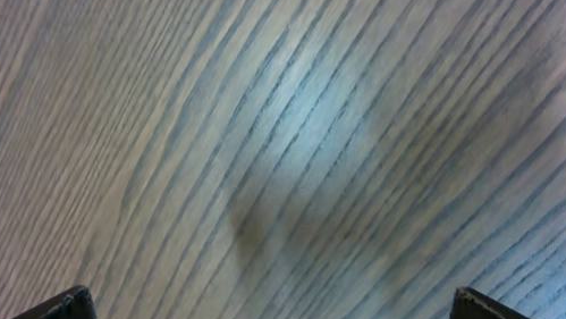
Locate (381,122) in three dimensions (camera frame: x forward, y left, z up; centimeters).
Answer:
(15.6, -4.1, 1.6)

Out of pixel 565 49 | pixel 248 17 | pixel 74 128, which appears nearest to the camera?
pixel 565 49

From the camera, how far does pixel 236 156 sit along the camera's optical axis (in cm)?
17.3

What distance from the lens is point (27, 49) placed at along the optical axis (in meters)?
0.196

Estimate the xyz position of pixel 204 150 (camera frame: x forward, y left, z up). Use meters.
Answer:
(0.176, 0.038, 0.004)

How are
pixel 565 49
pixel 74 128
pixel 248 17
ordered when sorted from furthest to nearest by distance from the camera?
pixel 74 128 → pixel 248 17 → pixel 565 49

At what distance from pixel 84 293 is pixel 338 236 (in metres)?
0.106

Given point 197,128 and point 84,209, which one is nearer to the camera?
point 197,128

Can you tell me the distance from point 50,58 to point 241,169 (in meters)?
0.122

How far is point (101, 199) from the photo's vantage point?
0.193m

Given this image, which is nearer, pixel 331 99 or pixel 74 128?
pixel 331 99

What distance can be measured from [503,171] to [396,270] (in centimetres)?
5.9

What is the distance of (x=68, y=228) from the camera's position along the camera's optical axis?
0.200 metres

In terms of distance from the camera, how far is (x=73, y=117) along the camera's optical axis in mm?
193

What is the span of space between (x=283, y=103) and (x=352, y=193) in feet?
0.164

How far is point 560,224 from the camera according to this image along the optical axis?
143 mm

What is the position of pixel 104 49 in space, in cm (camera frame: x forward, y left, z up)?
(18.5, 9.0, 5.6)

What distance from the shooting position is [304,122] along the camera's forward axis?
164 millimetres

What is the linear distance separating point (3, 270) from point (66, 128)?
10.2 centimetres

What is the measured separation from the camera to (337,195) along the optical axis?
0.534 ft

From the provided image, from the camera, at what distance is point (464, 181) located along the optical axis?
0.150 metres

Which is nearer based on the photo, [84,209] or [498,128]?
[498,128]
